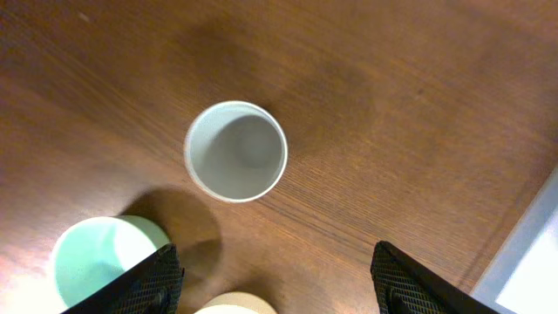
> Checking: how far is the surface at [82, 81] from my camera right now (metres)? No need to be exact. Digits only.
0.32
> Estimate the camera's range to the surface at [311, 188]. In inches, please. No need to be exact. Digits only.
12
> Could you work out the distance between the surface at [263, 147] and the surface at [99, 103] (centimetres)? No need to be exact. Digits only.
20
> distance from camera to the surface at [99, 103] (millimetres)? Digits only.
321
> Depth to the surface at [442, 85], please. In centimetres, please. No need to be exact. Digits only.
28
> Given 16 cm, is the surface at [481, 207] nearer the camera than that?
nope
